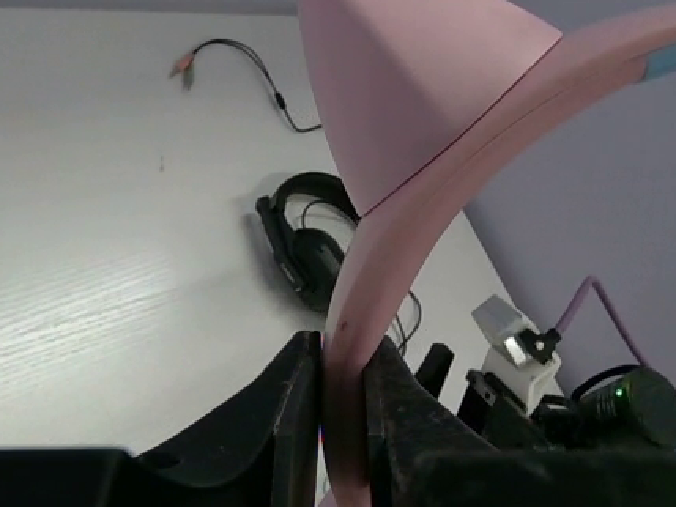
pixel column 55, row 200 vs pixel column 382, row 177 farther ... pixel column 55, row 200
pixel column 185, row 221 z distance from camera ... 63.1 cm
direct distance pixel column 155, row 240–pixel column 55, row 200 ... 9.3 cm
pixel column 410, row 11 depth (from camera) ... 11.2 cm
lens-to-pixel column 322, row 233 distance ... 65.0 cm
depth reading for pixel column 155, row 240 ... 60.2 cm
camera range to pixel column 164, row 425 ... 53.1 cm
